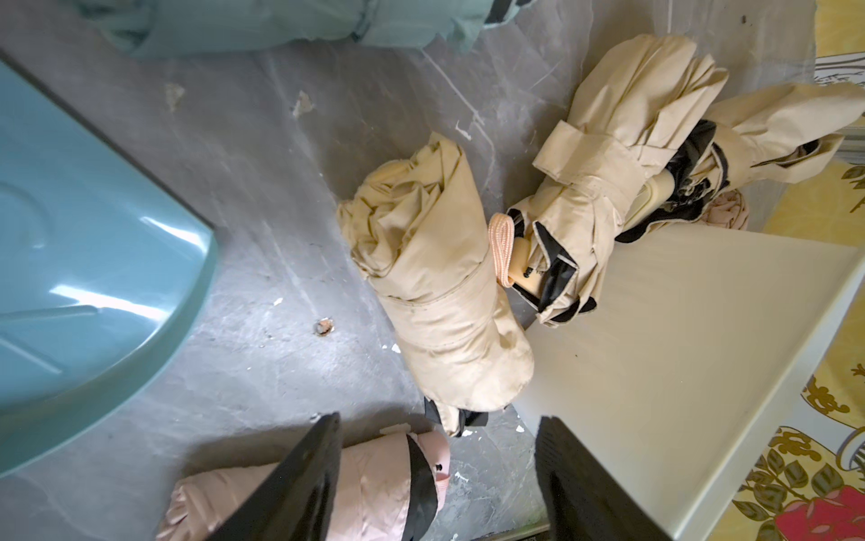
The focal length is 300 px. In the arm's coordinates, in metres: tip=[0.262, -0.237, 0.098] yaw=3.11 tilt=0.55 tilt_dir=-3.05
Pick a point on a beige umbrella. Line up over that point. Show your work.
Beige umbrella: pixel (439, 299)
Going straight down, the gripper lands at: (348, 299)
Offset right in the picture ≈ 0.026 m
Offset up in the picture ≈ 0.019 m
Picture right, in the arm's axes = (cos(yaw), sin(yaw)) = (cos(3.11), sin(3.11)) = (-1.000, 0.032)
Picture up, in the arm's axes = (-sin(yaw), cos(yaw)) = (-0.032, -1.000)
Move = offset right * picture right + offset up * picture up = 0.026 * (-1.000, 0.032) + 0.019 * (-0.032, -1.000) = (-0.027, -0.018) m
New position = tip + move = (0.262, -0.237) + (-0.027, -0.018) = (0.235, -0.255) m
Distance to move = sqrt((-0.027)^2 + (-0.018)^2) = 0.032 m
Lined up to begin with (within 0.02 m)? 0.032 >= 0.02, so no
